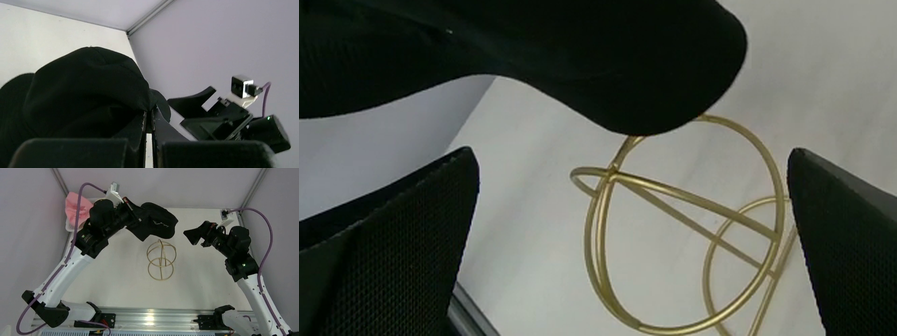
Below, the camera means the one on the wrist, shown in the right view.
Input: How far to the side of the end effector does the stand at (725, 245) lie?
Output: Probably 8.3 cm to the right.
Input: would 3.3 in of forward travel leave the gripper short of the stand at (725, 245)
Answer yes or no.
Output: Yes
